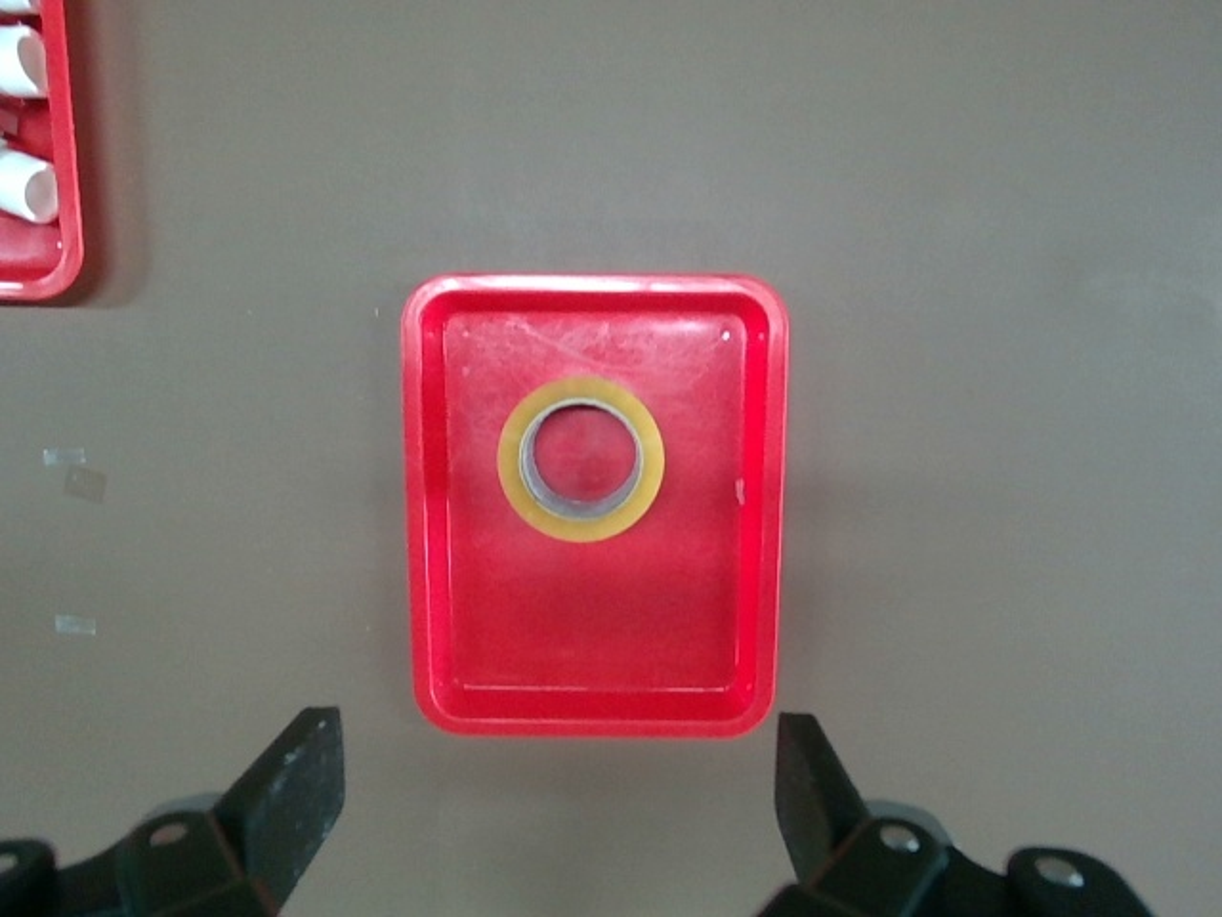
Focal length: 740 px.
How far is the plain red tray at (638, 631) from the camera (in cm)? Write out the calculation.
Physical size ≈ 33.0 cm
Edge pixels: (593, 277), (593, 734)
Apparent size = 734 − 277 = 457 px
Distance from the camera = focal length × physical size / apparent size = 740 × 33.0 / 457 = 53.4 cm
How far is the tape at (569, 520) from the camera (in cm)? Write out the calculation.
Physical size ≈ 11.1 cm
Edge pixels: (581, 377), (581, 541)
Apparent size = 541 − 377 = 164 px
Distance from the camera = focal length × physical size / apparent size = 740 × 11.1 / 164 = 50.1 cm
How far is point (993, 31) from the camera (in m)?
0.505
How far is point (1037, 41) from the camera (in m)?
0.506
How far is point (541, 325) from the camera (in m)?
0.535
